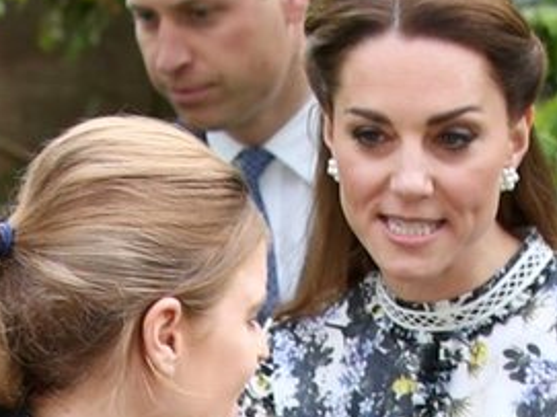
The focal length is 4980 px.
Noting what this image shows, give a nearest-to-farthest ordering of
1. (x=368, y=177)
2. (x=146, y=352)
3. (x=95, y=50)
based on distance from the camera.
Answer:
(x=146, y=352), (x=368, y=177), (x=95, y=50)

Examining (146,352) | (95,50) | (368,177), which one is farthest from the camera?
(95,50)

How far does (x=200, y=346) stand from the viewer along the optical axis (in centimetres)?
570

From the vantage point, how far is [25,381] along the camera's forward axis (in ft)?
18.6

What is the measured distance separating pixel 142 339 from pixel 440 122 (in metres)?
1.21

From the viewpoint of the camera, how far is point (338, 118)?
22.7 ft

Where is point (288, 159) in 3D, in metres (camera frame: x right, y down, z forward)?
(0.02, -0.09, 8.74)

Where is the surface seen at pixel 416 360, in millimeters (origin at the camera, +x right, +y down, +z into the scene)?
(190, 210, 6900)

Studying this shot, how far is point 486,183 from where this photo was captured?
674cm

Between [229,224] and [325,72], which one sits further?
[325,72]

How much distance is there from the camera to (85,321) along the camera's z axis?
559cm

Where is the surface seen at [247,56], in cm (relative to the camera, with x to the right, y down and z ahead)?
(-6, -27, 890)

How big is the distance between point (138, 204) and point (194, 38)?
3.34 meters

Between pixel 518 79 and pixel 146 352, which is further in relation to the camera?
pixel 518 79

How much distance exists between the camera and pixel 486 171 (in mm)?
6739

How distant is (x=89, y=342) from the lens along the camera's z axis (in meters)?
5.62

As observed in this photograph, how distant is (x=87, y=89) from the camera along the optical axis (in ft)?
68.9

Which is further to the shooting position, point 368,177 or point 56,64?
point 56,64

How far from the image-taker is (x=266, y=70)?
8.92 m

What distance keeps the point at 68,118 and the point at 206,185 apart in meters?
15.3

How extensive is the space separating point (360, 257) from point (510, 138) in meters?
0.42

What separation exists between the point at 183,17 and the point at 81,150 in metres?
3.35

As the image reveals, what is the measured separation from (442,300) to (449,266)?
0.13m
